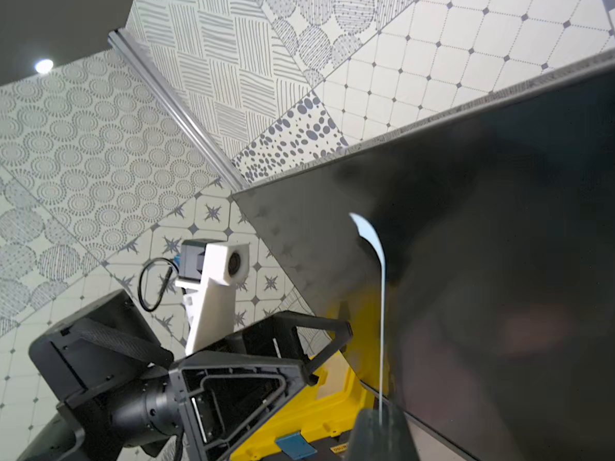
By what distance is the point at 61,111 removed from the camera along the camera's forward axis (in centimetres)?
81.1

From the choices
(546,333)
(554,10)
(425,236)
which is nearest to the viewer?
(546,333)

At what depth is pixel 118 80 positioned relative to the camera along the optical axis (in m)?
0.872

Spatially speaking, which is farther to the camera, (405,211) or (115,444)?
(115,444)

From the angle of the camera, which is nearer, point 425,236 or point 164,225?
point 425,236

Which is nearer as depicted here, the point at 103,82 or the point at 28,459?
the point at 28,459

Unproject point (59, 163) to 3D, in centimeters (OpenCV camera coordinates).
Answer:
(-47.3, -12.3, 79.5)

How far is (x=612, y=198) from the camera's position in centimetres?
9.4

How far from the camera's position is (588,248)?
11.1cm

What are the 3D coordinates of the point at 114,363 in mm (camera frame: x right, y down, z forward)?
(-157, 104, 333)

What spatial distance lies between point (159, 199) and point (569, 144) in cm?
88.4

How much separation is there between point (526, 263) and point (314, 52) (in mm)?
519

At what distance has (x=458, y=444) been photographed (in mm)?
371

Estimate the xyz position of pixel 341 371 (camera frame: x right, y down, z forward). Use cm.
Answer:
(7.3, 25.8, 68.9)

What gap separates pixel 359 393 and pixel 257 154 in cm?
53.8

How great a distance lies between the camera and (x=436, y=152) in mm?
147

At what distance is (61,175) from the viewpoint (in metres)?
0.793

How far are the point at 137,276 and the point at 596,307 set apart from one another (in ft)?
2.804

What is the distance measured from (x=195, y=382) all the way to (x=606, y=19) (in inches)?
18.90

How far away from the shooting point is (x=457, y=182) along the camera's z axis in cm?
14.7

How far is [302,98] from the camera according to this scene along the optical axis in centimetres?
64.7

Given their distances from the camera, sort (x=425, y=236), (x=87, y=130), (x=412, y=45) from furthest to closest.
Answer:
(x=87, y=130) → (x=412, y=45) → (x=425, y=236)

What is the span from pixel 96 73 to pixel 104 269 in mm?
393
